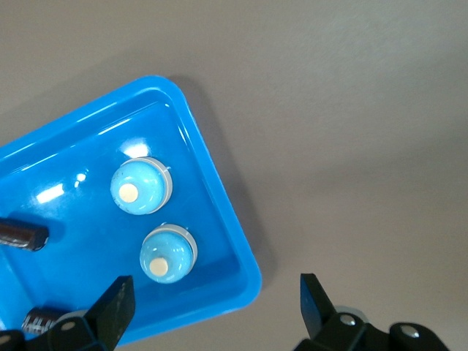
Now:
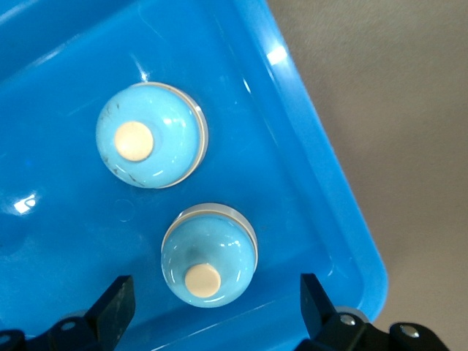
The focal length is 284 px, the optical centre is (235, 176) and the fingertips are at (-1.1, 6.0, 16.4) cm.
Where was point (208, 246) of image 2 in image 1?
[164, 249]
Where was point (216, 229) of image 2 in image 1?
[169, 240]
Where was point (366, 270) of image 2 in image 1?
[250, 273]
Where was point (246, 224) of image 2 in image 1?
[189, 238]
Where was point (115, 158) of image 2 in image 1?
[118, 199]
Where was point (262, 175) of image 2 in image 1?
[201, 211]
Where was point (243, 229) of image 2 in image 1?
[186, 240]
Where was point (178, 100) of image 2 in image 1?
[153, 170]
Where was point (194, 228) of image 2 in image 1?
[157, 238]
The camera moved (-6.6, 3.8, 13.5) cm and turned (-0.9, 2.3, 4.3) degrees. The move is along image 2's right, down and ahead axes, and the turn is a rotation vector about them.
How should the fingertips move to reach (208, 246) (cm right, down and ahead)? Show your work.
In image 1: (164, 249)
Lens distortion: small
Without the rotation = (164, 249) rotated by (0.9, -2.3, -4.3) degrees = (158, 251)
Parallax in x = 158 − 208 = -50 px
Pixels from centre = 158 − 235 = -77 px
Depth = (focal length × move right − pixels from centre × move ahead) ÷ parallax = (284 × (-6.6) − (-77) × 13.5) ÷ (-50) = (-1874.4 − (-1039.5)) ÷ (-50) = -834.9 ÷ (-50) = 16.7 cm
Right of the camera = (x − centre x) × depth ÷ focal length = (208 − 235) × 16.7 ÷ 284 = -1.6 cm
Down from the camera = (y − centre y) × depth ÷ focal length = (246 − 176) × 16.7 ÷ 284 = 4.1 cm
Offset = (right, down, depth) − fingertips = (-1.6, 4.1, 16.7) − (-1.1, 6.0, 16.4) = (-0.5, -1.9, 0.3) cm
Between the fingers? no
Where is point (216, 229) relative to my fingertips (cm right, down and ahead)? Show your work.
In image 1: (169, 240)
Lens distortion: small
Without the rotation = (169, 240) rotated by (0.9, -2.3, -4.3) degrees = (162, 241)
Parallax in x = 162 − 216 = -54 px
Pixels from centre = 162 − 235 = -73 px
Depth = (focal length × move right − pixels from centre × move ahead) ÷ parallax = (284 × (-6.6) − (-73) × 13.5) ÷ (-54) = (-1874.4 − (-985.5)) ÷ (-54) = -888.9 ÷ (-54) = 16.5 cm
Right of the camera = (x − centre x) × depth ÷ focal length = (216 − 235) × 16.5 ÷ 284 = -1.1 cm
Down from the camera = (y − centre y) × depth ÷ focal length = (229 − 176) × 16.5 ÷ 284 = 3.1 cm
Offset = (right, down, depth) − fingertips = (-1.1, 3.1, 16.5) − (-1.1, 6.0, 16.4) = (0.0, -2.9, 0.1) cm
Between the fingers? no
